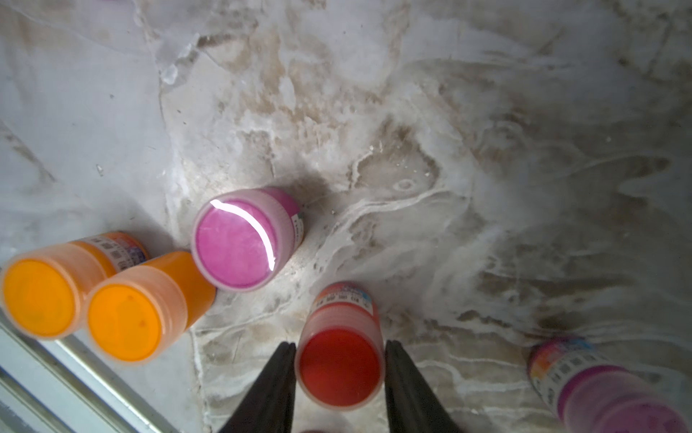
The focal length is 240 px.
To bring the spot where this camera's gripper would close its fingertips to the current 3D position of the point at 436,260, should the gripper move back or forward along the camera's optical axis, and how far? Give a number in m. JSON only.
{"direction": "forward", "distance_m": 0.018}

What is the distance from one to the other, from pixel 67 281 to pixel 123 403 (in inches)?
3.59

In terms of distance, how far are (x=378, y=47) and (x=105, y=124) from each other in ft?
0.43

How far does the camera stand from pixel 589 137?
10.2cm

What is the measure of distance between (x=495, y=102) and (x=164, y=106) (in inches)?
5.75

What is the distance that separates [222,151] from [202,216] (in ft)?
0.14

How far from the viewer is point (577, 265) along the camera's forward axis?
109 mm

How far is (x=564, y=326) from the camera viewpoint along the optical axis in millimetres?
114

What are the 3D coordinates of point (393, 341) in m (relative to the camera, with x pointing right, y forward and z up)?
(0.020, 0.092, -0.045)

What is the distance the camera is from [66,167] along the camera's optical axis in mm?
118

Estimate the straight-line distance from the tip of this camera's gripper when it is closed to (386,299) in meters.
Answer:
0.03

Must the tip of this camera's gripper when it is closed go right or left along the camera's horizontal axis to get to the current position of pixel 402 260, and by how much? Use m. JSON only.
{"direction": "right", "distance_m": 0.028}

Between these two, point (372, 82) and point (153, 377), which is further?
point (153, 377)

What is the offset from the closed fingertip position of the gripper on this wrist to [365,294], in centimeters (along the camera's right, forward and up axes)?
(1.1, 1.7, 1.6)

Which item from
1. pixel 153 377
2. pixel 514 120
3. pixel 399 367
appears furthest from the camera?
pixel 153 377

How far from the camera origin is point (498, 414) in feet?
0.40

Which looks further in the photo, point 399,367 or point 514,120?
point 514,120

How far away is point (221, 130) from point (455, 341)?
0.14 meters

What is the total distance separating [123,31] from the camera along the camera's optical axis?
10.7 cm

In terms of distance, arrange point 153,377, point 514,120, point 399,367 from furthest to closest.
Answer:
point 153,377, point 514,120, point 399,367

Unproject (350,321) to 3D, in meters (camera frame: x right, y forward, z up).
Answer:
(0.003, 0.088, -0.036)

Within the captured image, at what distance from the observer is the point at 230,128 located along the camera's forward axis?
0.11 meters

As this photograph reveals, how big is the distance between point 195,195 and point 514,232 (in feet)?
0.49

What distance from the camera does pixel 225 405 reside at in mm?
132

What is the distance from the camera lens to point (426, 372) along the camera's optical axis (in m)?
0.12

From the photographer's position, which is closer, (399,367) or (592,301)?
(399,367)

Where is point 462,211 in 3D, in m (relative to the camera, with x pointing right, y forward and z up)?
(0.055, 0.109, 0.001)
